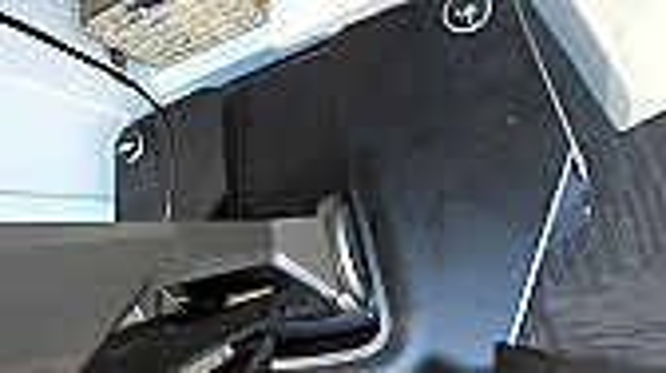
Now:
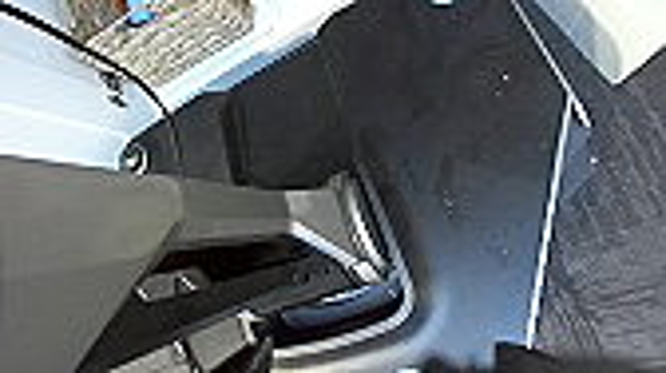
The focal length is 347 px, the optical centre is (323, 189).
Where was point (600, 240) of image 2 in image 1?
[584, 282]
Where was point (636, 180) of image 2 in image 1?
[628, 228]
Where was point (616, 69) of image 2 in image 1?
[624, 117]
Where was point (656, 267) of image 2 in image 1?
[634, 316]
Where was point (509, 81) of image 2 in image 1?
[514, 125]
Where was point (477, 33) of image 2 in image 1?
[490, 69]
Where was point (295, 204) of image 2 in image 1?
[280, 234]
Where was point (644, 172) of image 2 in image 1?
[637, 222]
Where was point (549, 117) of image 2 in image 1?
[549, 167]
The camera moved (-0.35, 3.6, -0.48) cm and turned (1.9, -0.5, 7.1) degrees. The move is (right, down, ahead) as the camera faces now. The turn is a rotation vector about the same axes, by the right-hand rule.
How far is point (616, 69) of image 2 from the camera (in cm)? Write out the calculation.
In image 1: (624, 117)
Lens distortion: small
With the camera's turn undone = (624, 117) rotated by (-1.9, 0.5, -7.1) degrees = (616, 92)
Disparity in y = 92 - 69 = 23 px
Pixels from centre = 92 - 189 = -97 px
Depth = (focal length * move down - pixels from centre * move ahead) / disparity = (347 * 3.6 - (-97) * (-0.48)) / 23 = (1249.2 - 46.56) / 23 = 1202.64 / 23 = 52.3 cm
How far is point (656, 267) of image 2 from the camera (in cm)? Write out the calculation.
In image 1: (634, 316)
Lens distortion: small
With the camera's turn undone = (634, 316) rotated by (-1.9, 0.5, -7.1) degrees = (657, 290)
Disparity in y = 290 - 267 = 23 px
Pixels from centre = 290 - 189 = 101 px
Depth = (focal length * move down - pixels from centre * move ahead) / disparity = (347 * 3.6 - 101 * (-0.48)) / 23 = (1249.2 - (-48.48)) / 23 = 1297.68 / 23 = 56.4 cm
